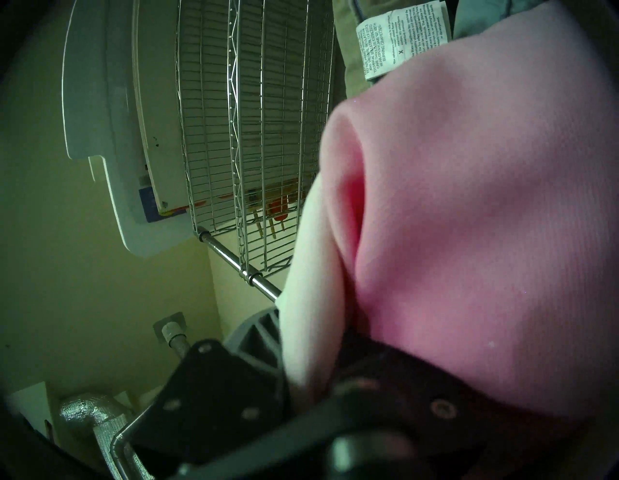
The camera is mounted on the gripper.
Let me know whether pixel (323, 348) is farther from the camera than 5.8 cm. yes
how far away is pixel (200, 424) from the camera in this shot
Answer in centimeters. approx. 4.9 cm
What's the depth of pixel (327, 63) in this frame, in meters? approx. 0.600 m
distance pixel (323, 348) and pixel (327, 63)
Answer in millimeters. approx. 739 mm
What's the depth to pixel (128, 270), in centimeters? approx. 163.0 cm
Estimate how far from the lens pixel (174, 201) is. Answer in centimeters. approx. 56.1 cm
